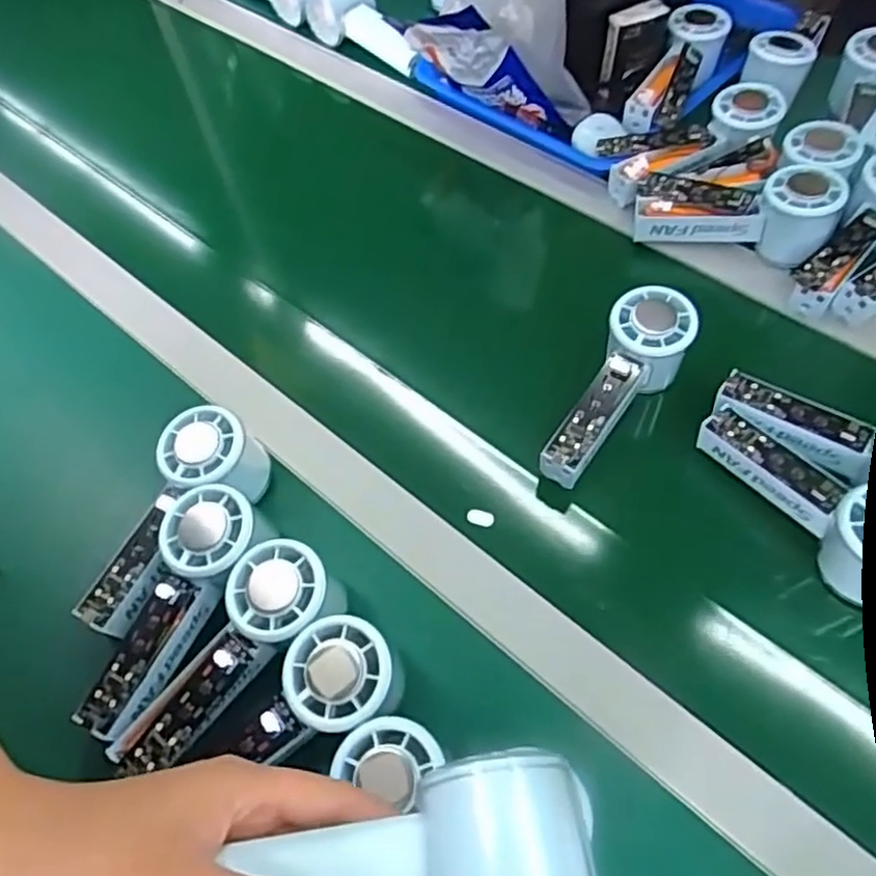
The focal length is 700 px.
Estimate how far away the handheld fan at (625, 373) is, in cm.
49.3
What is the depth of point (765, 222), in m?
0.533
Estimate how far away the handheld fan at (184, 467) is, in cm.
44.9
